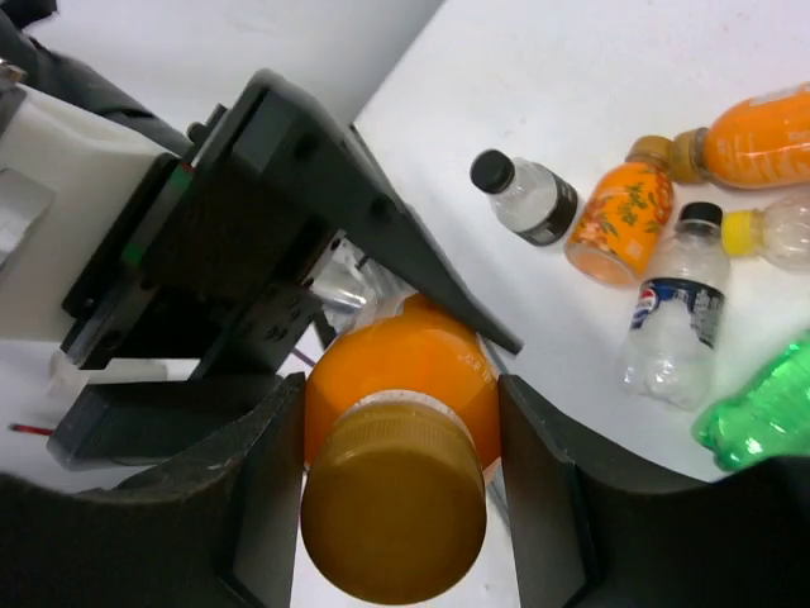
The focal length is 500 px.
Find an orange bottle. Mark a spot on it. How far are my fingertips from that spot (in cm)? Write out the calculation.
Where the fingertips would meet: at (404, 385), depth ≈ 14.9 cm
Orange bottle: at (628, 209), depth ≈ 37.4 cm
Forward = object depth - fingertip depth = 37.4 - 14.9 = 22.5 cm
Right of the fingertips ≈ 16.6 cm
Down from the fingertips ≈ -9.7 cm
Total distance = √(forward² + right² + down²) = √(22.5² + 16.6² + (-9.7)²) = 29.6 cm
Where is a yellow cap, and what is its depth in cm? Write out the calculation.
Position in the image: (392, 506)
Opposite edges: (303, 502), (484, 502)
Size in the image = 484 - 303 = 181 px
Actual size ≈ 3.8 cm
Depth = focal length × actual size / size in the image = 500 × 3.8 / 181 = 10.5 cm
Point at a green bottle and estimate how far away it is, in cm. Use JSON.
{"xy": [761, 423], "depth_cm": 30.7}
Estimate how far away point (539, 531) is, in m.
0.097
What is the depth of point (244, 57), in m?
0.738
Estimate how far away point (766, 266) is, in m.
0.360
